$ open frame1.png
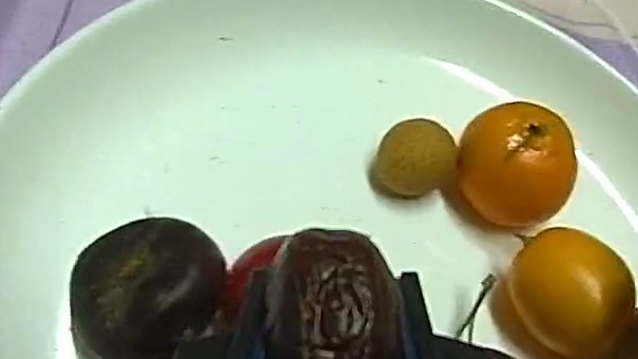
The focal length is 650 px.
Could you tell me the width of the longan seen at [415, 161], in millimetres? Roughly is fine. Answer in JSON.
{"value_mm": 26}
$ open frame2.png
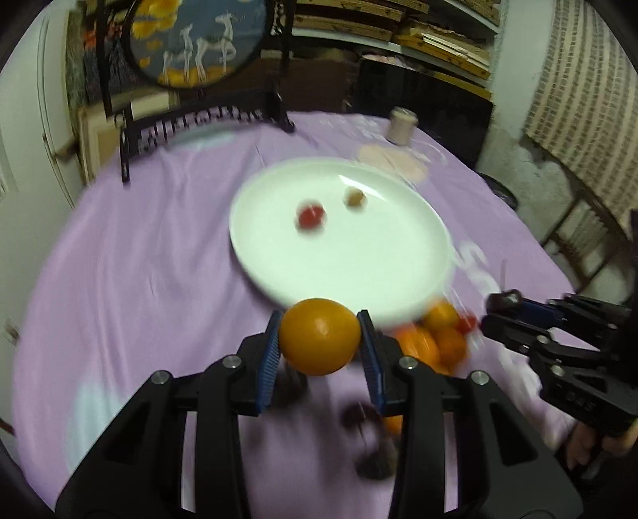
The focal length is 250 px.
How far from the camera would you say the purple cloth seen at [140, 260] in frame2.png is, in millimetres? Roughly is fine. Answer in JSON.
{"value_mm": 227}
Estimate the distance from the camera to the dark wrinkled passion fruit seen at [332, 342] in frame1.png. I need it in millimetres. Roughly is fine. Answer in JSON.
{"value_mm": 101}
